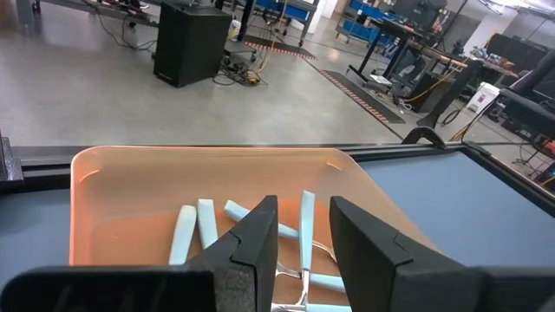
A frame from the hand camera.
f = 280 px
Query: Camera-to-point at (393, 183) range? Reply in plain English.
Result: About 443 millimetres from the camera.
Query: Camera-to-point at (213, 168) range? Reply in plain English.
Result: About 259 millimetres from the camera.
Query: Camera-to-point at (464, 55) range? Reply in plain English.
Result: About 4740 millimetres from the camera.
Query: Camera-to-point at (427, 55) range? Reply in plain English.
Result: About 4573 millimetres from the camera.
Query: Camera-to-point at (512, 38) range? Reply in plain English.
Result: About 4262 millimetres from the camera.
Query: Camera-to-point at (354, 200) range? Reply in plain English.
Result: About 302 millimetres from the camera.
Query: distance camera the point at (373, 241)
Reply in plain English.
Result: It's roughly 69 millimetres from the lens.
